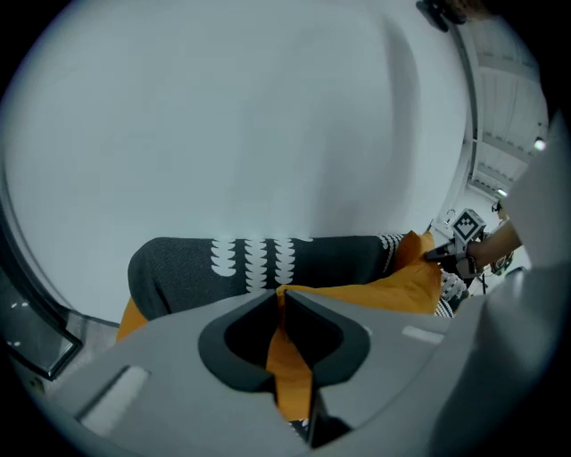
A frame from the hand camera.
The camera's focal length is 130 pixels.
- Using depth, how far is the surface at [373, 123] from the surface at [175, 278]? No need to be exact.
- 586 millimeters
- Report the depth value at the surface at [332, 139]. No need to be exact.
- 258 millimeters
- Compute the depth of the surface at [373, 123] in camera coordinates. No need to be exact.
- 265 millimeters
